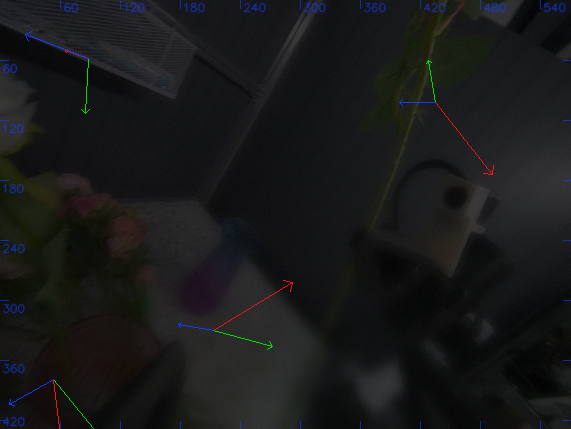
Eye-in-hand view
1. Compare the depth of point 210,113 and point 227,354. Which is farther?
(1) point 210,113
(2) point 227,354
1
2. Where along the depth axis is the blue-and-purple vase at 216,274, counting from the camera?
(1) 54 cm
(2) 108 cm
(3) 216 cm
1
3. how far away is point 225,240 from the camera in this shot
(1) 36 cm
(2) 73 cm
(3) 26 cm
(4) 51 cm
4
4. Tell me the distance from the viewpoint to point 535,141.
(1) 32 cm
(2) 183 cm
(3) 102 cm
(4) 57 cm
4
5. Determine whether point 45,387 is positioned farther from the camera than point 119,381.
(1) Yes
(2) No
2
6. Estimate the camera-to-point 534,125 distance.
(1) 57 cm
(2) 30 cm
1
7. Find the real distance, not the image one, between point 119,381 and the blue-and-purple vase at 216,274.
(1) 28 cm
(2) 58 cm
1
